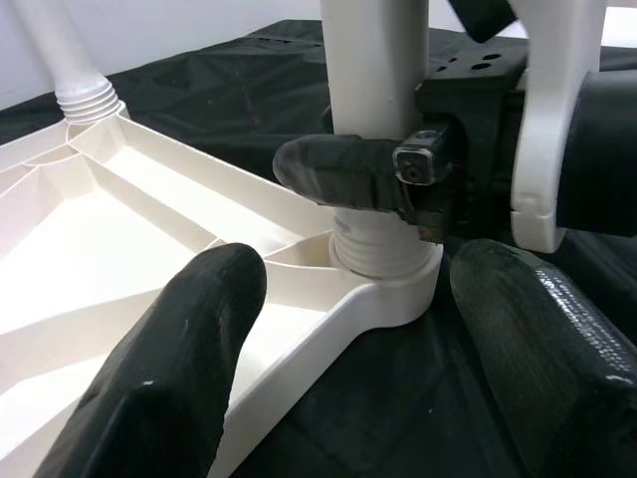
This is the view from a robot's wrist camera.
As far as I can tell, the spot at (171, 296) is 7.1 cm from the camera.
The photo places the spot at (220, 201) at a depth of 28.0 cm.
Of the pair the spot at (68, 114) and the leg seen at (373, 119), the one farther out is the spot at (68, 114).
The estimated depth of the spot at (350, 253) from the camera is 17.5 cm.
